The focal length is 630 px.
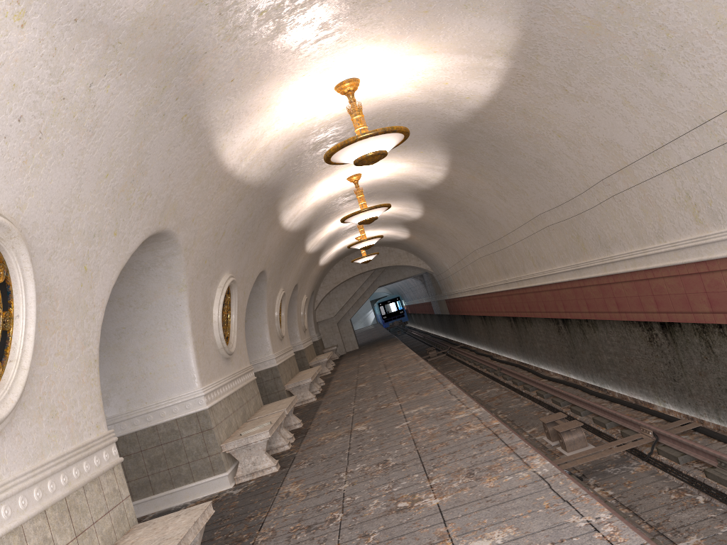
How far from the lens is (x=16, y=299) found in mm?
3675

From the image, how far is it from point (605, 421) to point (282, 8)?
6.89 meters

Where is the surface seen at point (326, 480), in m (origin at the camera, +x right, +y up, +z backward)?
(-0.37, -2.10, -6.38)

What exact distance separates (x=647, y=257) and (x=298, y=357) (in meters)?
13.4

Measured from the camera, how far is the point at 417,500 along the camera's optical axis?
4854 mm

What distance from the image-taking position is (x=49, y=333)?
13.6ft

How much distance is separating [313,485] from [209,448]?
174cm

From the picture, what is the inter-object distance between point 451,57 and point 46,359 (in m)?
4.88

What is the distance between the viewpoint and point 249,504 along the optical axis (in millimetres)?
6362

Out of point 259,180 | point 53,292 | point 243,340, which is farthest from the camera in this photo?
point 243,340

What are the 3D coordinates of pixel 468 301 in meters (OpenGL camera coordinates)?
(3.55, -0.99, -21.18)

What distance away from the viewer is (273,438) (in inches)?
348

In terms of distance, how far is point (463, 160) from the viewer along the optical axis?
1055 cm

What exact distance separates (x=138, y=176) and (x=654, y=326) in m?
6.60

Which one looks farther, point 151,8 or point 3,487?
point 151,8

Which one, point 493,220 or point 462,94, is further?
point 493,220

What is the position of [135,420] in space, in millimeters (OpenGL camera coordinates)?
(-2709, -1763, -7497)

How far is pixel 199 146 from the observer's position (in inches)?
233

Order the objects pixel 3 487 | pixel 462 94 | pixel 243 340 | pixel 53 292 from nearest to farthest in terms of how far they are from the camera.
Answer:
pixel 3 487 → pixel 53 292 → pixel 462 94 → pixel 243 340

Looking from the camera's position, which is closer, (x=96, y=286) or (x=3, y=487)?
(x=3, y=487)

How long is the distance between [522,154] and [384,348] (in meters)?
15.1

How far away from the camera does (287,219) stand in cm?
1169

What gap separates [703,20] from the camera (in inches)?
179
